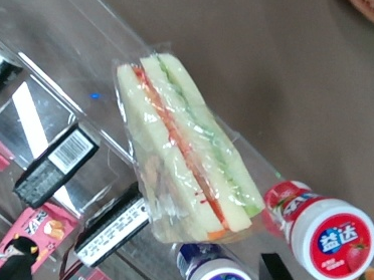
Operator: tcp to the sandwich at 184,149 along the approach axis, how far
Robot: 9.2 centimetres
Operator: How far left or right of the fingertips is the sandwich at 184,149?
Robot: Right: 1.6 centimetres
